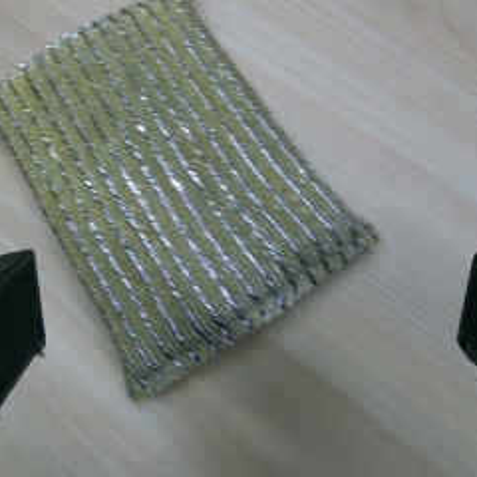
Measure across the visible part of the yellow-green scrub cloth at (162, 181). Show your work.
Real span ≈ 8.9 cm
Edges: (64, 245), (267, 113)
Span in pixels = √((267 - 64)² + (245 - 113)²) = 242 px
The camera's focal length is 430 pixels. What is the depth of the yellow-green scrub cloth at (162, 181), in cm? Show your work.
Distance from the camera = focal length × real span / span in pixels = 430 × 8.9 / 242 = 15.8 cm
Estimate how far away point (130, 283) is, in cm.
14.6
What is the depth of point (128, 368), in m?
0.142
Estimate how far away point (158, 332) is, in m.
0.142
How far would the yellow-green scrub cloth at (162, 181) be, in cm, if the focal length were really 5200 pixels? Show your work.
Distance from the camera = focal length × real span / span in pixels = 5200 × 8.9 / 242 = 191.2 cm
